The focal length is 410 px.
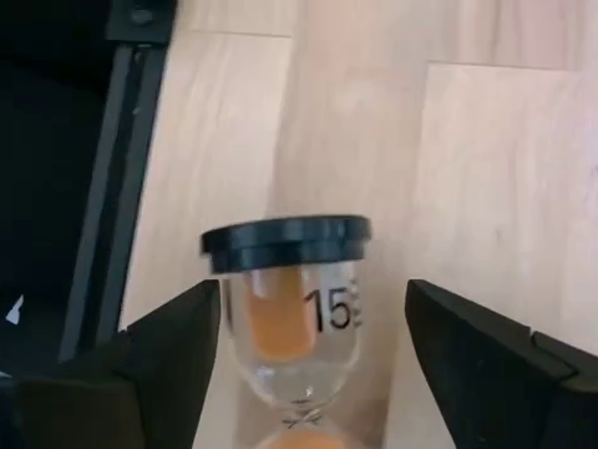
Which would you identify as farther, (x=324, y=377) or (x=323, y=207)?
(x=323, y=207)

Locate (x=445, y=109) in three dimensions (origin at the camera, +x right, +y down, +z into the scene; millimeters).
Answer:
(47, -37, 134)

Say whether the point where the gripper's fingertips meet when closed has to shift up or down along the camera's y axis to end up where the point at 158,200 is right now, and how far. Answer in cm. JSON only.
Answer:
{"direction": "up", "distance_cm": 2.7}

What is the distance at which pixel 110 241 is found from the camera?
0.14 meters

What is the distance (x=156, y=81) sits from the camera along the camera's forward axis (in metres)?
0.14

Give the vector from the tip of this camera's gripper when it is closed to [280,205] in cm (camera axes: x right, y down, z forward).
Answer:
(-1.0, -2.5, 2.4)

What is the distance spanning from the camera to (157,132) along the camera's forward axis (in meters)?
0.14

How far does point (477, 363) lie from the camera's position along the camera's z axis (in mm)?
77

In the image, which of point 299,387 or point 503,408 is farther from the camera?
point 299,387

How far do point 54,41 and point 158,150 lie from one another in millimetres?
61

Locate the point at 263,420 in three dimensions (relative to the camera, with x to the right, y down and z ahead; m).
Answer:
(-0.011, 0.062, 0.127)

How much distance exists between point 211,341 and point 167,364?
2.7 cm

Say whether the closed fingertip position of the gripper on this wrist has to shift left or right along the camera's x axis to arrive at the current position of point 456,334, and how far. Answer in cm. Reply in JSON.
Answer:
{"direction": "right", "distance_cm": 2.8}

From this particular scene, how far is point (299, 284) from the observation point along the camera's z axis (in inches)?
3.88

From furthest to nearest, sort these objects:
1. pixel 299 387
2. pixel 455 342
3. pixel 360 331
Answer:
pixel 360 331, pixel 299 387, pixel 455 342

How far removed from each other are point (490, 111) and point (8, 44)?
6.99 inches

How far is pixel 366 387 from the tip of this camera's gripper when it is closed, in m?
0.04

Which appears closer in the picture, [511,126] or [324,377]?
[324,377]

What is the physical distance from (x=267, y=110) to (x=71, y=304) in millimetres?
95

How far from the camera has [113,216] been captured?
0.14 metres

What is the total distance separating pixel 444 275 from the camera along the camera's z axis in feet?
0.42

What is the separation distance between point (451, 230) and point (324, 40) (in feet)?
0.25

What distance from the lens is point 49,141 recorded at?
0.476 feet

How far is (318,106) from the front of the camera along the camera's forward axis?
13.7cm

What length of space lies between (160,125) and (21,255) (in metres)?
0.07

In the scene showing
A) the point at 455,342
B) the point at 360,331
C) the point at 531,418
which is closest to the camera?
the point at 531,418

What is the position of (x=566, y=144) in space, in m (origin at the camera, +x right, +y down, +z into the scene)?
(0.083, -0.025, 0.130)
